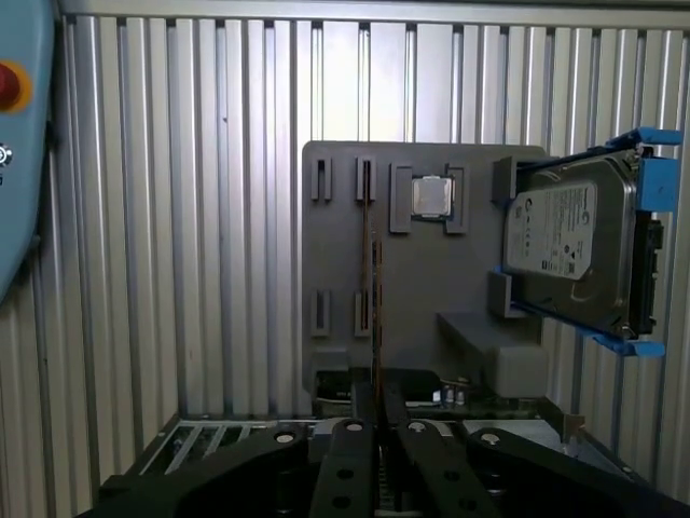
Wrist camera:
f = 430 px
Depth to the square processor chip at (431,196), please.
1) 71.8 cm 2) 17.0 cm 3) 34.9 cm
3

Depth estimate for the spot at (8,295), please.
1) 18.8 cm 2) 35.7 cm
2

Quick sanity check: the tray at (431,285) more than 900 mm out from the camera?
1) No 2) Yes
1

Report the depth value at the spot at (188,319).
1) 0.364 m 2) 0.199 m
1

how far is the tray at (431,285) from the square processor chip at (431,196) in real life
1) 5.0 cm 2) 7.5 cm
2

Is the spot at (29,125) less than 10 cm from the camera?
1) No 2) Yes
1

